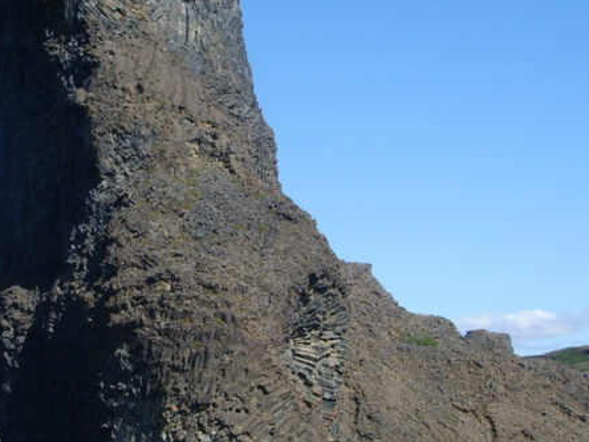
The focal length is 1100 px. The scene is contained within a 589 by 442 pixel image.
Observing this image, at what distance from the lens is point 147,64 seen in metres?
20.5

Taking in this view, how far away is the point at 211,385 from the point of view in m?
16.5

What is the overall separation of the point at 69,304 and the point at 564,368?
1320cm

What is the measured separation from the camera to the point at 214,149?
2026cm

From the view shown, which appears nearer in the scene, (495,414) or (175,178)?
(175,178)

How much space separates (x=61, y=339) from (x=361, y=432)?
19.0 ft

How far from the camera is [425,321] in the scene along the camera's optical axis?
27772 mm

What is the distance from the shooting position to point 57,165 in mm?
21262

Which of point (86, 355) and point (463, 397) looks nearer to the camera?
point (86, 355)

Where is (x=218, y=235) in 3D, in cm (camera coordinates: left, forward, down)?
(127, 1841, 24)

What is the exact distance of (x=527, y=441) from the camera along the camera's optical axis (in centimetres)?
2284

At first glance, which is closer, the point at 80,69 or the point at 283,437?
the point at 283,437

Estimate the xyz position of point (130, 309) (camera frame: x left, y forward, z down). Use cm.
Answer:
(260, 1736, 141)

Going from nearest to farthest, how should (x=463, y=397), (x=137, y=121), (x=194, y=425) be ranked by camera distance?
(x=194, y=425) < (x=137, y=121) < (x=463, y=397)

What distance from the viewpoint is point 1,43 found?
23.2 meters

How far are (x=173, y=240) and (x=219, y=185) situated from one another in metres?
1.83

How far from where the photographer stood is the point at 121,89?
65.6 feet

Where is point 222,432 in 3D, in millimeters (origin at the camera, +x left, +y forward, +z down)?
(1078, 16405, 3157)

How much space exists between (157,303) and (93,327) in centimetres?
161

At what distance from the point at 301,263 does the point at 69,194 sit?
4886 millimetres

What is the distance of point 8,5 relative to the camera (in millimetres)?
22685

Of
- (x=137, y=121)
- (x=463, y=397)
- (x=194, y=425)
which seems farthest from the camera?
(x=463, y=397)

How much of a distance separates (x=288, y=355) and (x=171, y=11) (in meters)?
7.22
